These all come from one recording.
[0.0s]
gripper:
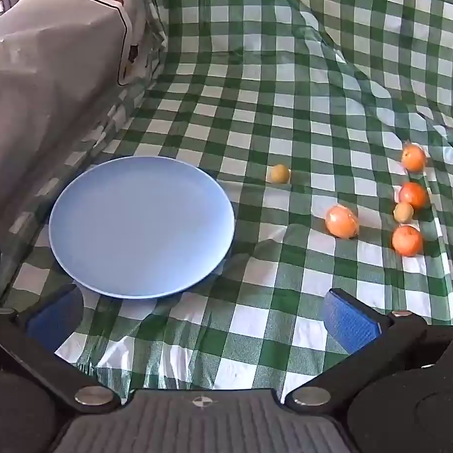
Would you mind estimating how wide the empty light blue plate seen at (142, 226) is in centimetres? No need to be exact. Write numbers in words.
Twenty centimetres
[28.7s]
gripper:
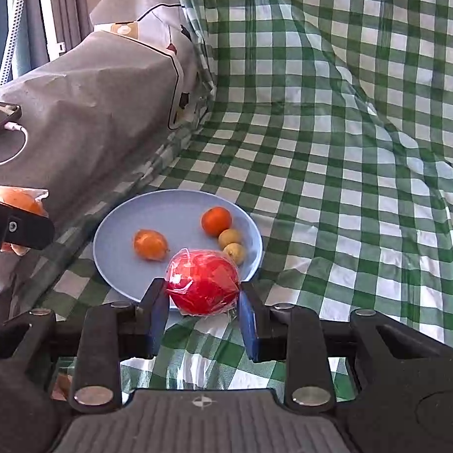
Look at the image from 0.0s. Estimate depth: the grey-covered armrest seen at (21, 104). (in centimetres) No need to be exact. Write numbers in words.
Thirty-eight centimetres
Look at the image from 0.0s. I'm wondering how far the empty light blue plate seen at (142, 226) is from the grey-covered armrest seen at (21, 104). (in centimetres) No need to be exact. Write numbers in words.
Twenty centimetres
